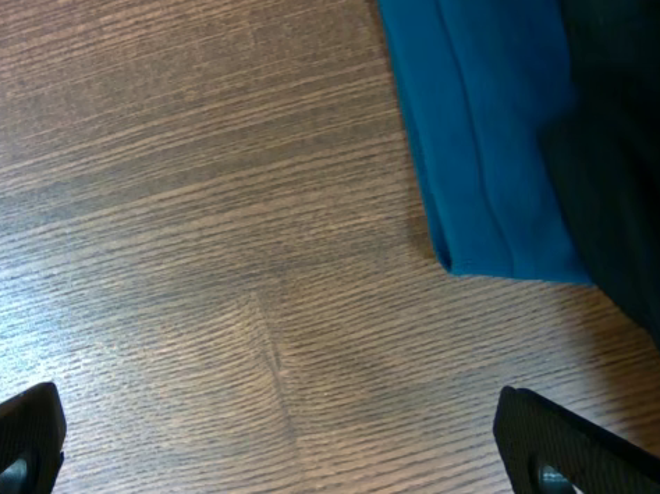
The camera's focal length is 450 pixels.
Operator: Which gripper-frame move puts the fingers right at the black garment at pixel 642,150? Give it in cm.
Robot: Right: 10.8 cm, up: 4.0 cm, forward: 6.5 cm
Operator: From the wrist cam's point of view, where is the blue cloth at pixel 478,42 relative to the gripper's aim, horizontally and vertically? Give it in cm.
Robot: Right: 6.5 cm, up: 7.0 cm
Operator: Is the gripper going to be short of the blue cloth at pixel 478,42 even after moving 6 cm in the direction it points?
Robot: Yes
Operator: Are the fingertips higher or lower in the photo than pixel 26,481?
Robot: Higher
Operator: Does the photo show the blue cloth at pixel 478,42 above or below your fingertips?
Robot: Above
